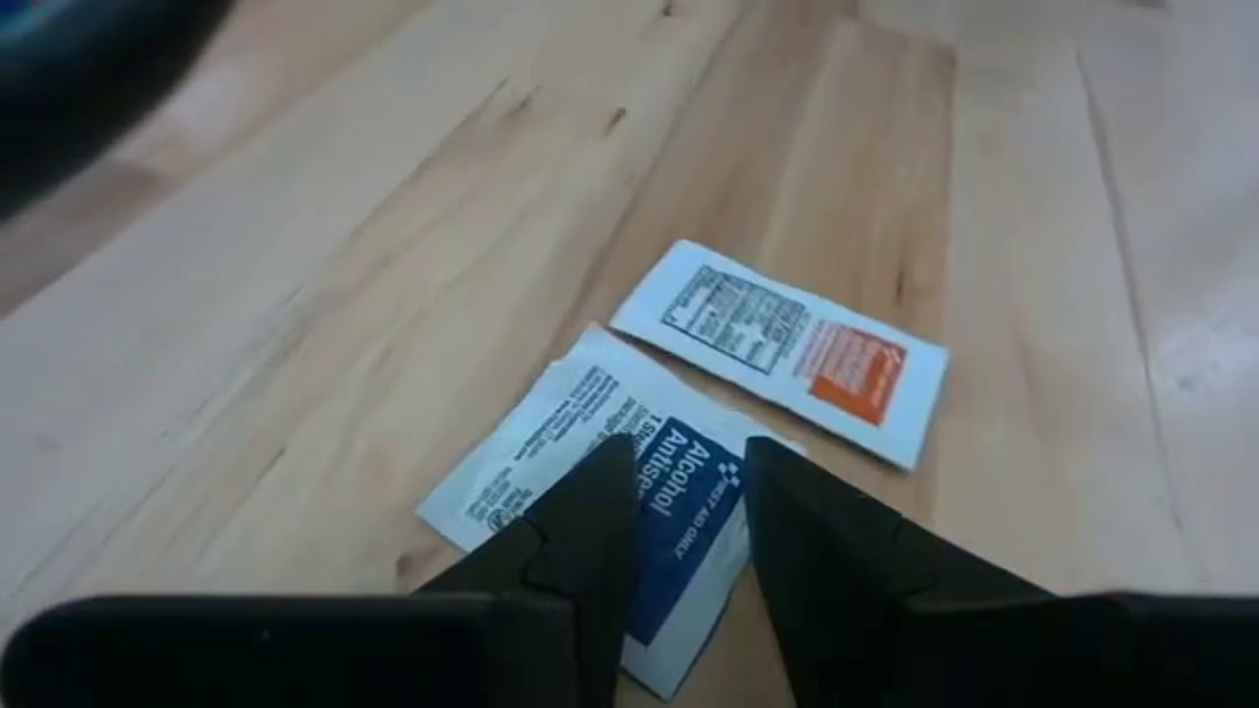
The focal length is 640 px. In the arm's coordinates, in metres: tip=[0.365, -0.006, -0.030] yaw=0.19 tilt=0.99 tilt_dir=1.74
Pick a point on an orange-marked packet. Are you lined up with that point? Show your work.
Orange-marked packet: pixel (779, 353)
Going straight down, the gripper lands at: (691, 474)
Error right in the image ≈ 0.018 m
Error up in the image ≈ 0.027 m
Image right, in the arm's axes = (cos(yaw), sin(yaw)) = (cos(0.19), sin(0.19)) = (0.982, 0.189)
Image up, in the arm's axes = (-sin(yaw), cos(yaw)) = (-0.189, 0.982)
Move = error right × image right + error up × image up = 0.018 × (0.982, 0.189) + 0.027 × (-0.189, 0.982) = (0.013, 0.030) m
New position = tip + move = (0.365, -0.006) + (0.013, 0.030) = (0.378, 0.024) m
Distance to move = √(0.013² + 0.030²) = 0.033 m
Lined up (within 0.02 m)? 0.033 ≥ 0.02, so no
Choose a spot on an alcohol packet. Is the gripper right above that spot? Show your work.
Alcohol packet: pixel (675, 516)
Going straight down, the gripper lands at: (691, 474)
Error right in the image ≈ -0.003 m
Error up in the image ≈ -0.007 m
Image right, in the arm's axes = (cos(yaw), sin(yaw)) = (cos(0.19), sin(0.19)) = (0.982, 0.189)
Image up, in the arm's axes = (-sin(yaw), cos(yaw)) = (-0.189, 0.982)
Move = error right × image right + error up × image up = -0.003 × (0.982, 0.189) + (-0.007) × (-0.189, 0.982) = (-0.002, -0.007) m
New position = tip + move = (0.365, -0.006) + (-0.002, -0.007) = (0.363, -0.013) m
Distance to move = √((-0.002)² + (-0.007)²) = 0.007 m
Lined up (within 0.02 m)? 0.007 < 0.02, so yes
